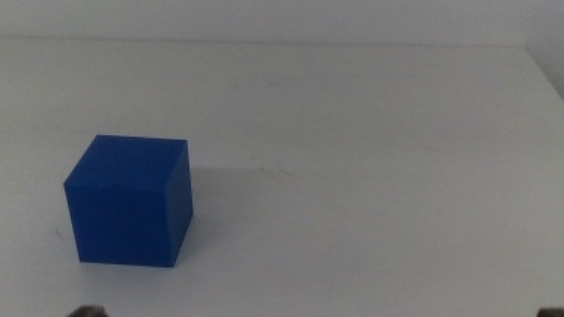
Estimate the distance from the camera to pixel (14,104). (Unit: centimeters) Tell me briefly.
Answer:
Approximately 52.5 cm.
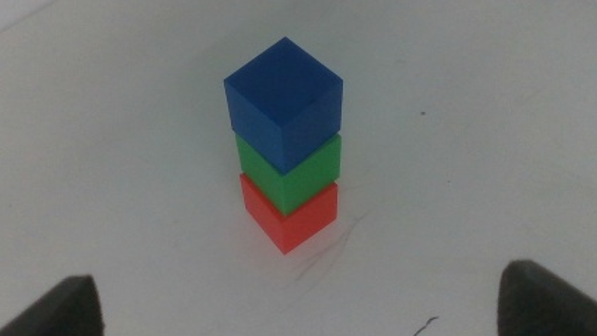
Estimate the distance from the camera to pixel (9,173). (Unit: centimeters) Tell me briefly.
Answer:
Approximately 55.2 cm.
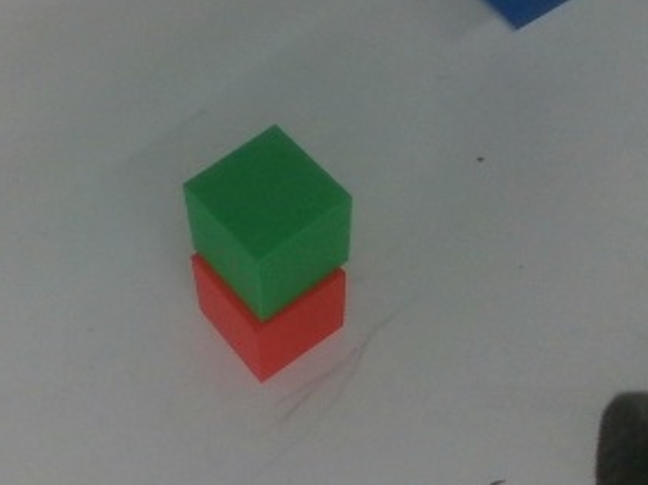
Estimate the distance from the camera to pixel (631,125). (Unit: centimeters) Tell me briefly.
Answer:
Approximately 56.7 cm.
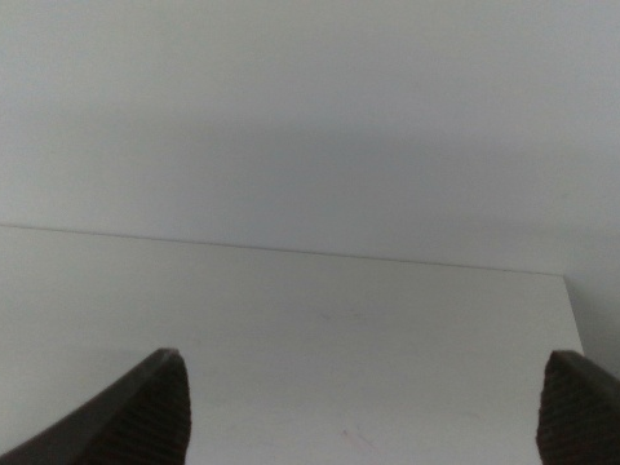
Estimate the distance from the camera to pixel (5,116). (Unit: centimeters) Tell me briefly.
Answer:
Approximately 61.8 cm.
